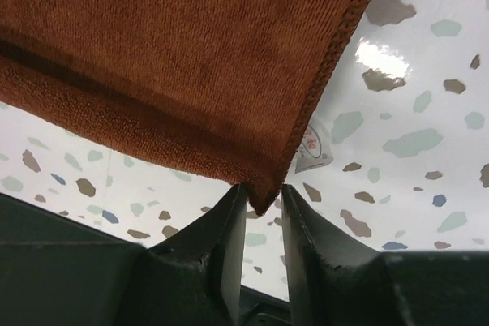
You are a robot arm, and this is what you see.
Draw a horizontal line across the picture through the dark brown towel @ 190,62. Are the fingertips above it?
no

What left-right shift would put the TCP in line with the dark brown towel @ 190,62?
left: 3.4 cm

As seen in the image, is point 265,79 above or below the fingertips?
above

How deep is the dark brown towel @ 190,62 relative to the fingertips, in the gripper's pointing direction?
4.5 cm

